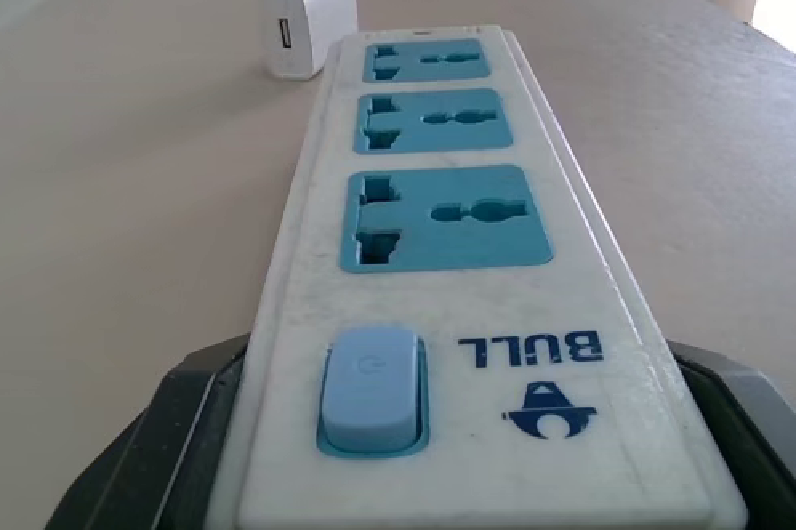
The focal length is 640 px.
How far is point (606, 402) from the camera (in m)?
0.07
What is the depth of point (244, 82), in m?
0.27
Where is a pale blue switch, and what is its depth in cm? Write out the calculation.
Location: (370, 393)
Edges: (324, 390), (418, 390)
Apparent size = 418 - 324 = 94 px
Actual size ~ 1.0 cm
Distance = focal length * actual size / apparent size = 640 * 1.0 / 94 = 6.8 cm
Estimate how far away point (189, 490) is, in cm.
6.3
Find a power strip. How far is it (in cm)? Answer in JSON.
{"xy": [473, 465], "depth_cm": 6.5}
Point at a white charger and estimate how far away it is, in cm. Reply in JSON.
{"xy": [309, 4], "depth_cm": 24.6}
